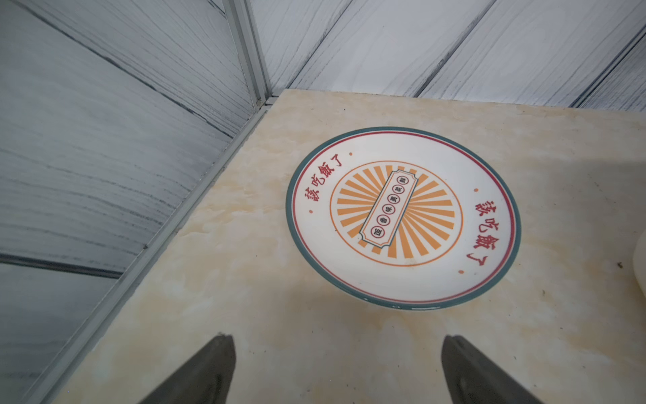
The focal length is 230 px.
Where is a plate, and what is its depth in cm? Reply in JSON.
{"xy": [404, 219], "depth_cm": 19.8}
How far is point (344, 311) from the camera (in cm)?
16.0
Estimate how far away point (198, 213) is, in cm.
21.5
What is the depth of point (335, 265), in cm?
16.4
